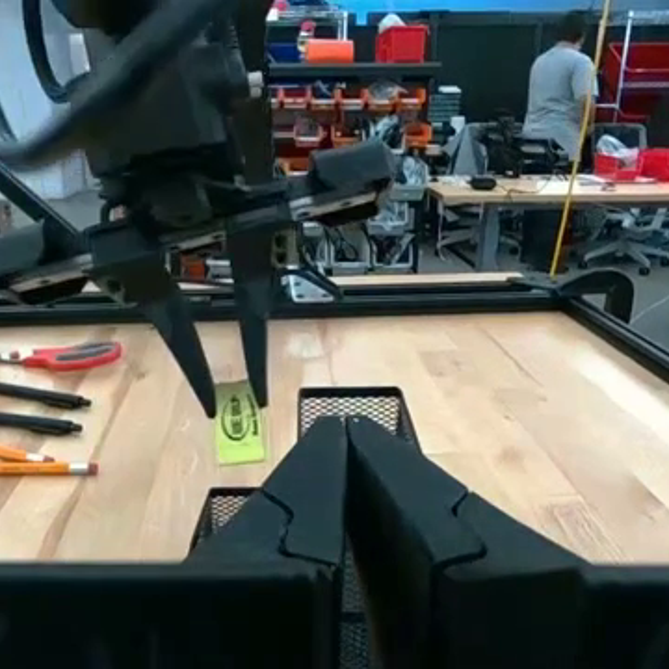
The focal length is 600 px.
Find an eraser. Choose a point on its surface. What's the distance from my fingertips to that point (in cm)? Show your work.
Where the fingertips would meet: pixel (338, 437), depth ≈ 10.9 cm
Eraser: pixel (238, 426), depth ≈ 25.5 cm
Forward = object depth − fingertip depth = 25.5 − 10.9 = 14.6 cm
Right of the fingertips ≈ -2.8 cm
Down from the fingertips ≈ 2.0 cm
Distance = √(forward² + right² + down²) = √(14.6² + (-2.8)² + 2.0²) = 15.0 cm
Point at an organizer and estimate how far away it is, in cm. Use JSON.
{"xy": [346, 398], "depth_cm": 31.7}
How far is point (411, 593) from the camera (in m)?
0.065
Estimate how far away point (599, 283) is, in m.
0.730
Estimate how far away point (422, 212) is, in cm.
232.6
